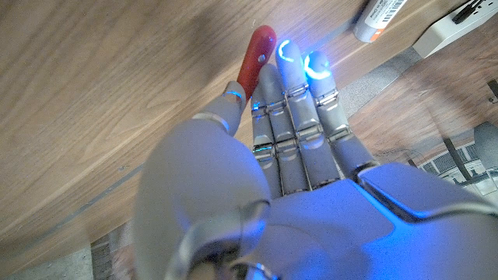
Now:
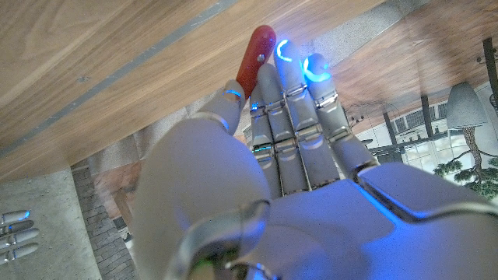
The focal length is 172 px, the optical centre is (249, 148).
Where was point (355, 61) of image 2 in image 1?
[365, 114]
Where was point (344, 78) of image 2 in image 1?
[358, 130]
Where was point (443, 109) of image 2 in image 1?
[472, 150]
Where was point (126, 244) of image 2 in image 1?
out of view
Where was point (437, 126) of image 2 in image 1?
[472, 168]
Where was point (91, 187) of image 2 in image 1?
[108, 267]
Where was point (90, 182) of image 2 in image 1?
[108, 260]
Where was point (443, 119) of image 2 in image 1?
[476, 160]
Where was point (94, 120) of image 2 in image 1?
[123, 198]
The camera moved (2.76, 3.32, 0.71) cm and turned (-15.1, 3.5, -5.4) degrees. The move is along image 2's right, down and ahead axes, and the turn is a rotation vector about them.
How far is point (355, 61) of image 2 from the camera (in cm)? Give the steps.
Match in image 1: (365, 114)
Lens distortion: small, but non-square pixels can throw off triangulation
Depth by eye ≈ 49.6 cm
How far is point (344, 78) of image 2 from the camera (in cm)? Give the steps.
Match in image 1: (358, 130)
Lens distortion: small, but non-square pixels can throw off triangulation
Depth by eye ≈ 50.4 cm
